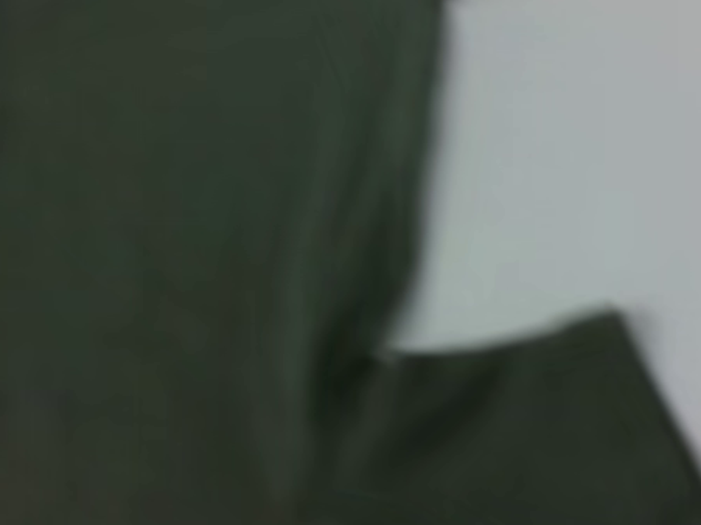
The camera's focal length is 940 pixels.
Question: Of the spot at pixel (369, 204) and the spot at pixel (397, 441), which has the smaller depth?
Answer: The spot at pixel (397, 441).

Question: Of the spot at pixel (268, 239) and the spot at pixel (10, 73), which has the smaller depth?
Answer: The spot at pixel (268, 239).

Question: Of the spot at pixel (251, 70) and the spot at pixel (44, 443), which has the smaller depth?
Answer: The spot at pixel (44, 443).

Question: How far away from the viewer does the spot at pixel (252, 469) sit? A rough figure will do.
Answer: It's roughly 13 in from the lens.

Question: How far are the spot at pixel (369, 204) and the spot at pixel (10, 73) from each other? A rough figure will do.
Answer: My estimate is 9 in.

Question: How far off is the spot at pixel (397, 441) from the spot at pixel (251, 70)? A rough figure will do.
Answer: ~8 in

